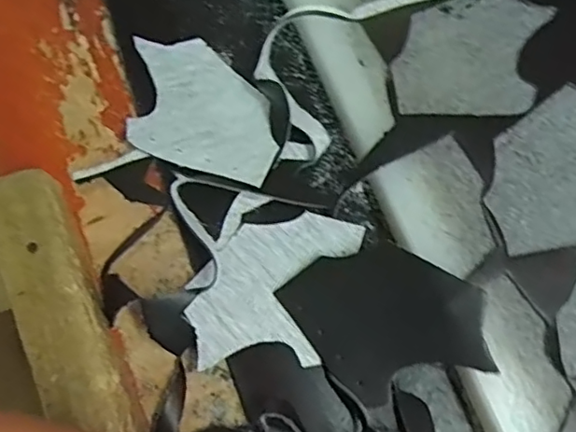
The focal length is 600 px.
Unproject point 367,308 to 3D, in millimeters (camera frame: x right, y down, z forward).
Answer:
(52, 61, 390)

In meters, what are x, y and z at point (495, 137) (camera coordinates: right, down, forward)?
(0.145, -0.055, 0.411)

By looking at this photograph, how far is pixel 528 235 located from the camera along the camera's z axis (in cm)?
38.7

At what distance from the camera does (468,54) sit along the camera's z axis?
438 mm

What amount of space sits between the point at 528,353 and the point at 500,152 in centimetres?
13.8

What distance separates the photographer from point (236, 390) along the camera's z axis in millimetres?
374

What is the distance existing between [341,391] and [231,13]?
307mm

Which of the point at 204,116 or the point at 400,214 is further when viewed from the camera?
the point at 204,116

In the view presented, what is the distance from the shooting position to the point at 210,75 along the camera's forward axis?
46.6cm

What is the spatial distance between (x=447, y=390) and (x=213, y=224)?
0.194m

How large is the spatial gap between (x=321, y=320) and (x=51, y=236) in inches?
6.90

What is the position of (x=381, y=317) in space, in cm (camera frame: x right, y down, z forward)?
(6.1, 6.6, 38.6)

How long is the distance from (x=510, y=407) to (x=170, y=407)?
204 mm

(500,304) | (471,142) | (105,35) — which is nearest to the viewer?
(500,304)

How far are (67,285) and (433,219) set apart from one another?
0.231 m

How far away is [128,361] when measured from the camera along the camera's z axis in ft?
1.236

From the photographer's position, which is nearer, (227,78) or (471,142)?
(471,142)

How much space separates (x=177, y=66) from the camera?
458 millimetres

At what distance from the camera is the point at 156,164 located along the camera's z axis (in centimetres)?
42.2

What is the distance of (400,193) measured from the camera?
400 millimetres

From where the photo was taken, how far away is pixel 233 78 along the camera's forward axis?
0.467 m

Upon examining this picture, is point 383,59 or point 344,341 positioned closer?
point 344,341

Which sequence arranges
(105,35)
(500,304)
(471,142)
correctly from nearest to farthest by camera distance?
(500,304) → (471,142) → (105,35)
